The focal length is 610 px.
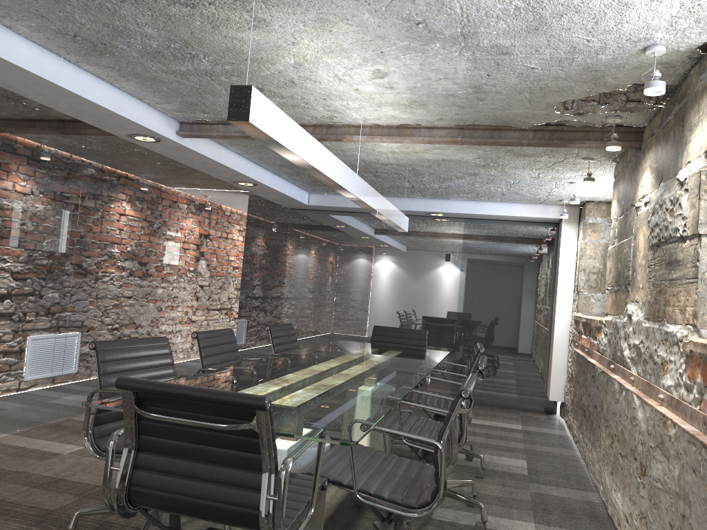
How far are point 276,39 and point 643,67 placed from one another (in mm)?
1517

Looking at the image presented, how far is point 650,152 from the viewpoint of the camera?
10.2ft

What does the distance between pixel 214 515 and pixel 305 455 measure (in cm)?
72

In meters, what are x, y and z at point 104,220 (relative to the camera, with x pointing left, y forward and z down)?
(1.96, 4.81, -0.35)

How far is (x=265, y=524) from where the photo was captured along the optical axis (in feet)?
5.53

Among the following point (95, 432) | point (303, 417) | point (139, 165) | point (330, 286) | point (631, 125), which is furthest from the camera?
point (330, 286)

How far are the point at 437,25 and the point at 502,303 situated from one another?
4.70m

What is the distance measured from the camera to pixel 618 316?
3634mm

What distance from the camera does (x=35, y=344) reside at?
4199 mm

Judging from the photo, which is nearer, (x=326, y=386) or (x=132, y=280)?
(x=326, y=386)

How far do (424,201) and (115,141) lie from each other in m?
3.11

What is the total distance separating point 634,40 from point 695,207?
66 cm

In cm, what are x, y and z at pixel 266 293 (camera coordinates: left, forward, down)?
(103, 729, 34)

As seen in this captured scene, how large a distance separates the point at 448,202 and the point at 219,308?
2783mm

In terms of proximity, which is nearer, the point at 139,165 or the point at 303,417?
the point at 303,417

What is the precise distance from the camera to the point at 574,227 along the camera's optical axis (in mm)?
6109

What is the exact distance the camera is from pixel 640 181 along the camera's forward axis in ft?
10.8

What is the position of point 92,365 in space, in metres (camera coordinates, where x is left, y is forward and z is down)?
(2.05, 4.80, 0.79)

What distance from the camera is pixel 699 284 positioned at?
2193 mm

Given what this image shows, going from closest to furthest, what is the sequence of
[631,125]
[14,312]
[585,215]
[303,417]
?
1. [303,417]
2. [631,125]
3. [14,312]
4. [585,215]

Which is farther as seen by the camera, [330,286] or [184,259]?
[330,286]

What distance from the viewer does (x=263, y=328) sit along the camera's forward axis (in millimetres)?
7274

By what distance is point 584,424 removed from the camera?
182 inches
